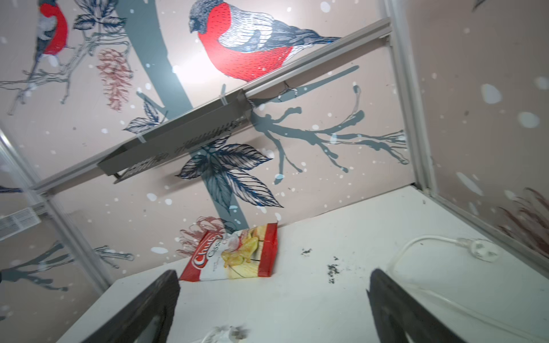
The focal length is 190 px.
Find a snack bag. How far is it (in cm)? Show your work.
Location: (237, 255)
Edges: (192, 255), (277, 249)
Size in the image = √((277 - 192)² + (255 - 249)²) = 85 px
Actual size ≈ 25.4 cm
Depth = focal length · actual size / size in the image = 190 · 25.4 / 85 = 56.8 cm
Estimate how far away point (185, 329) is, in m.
0.422
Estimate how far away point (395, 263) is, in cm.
37.0
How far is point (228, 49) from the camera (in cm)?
54.8
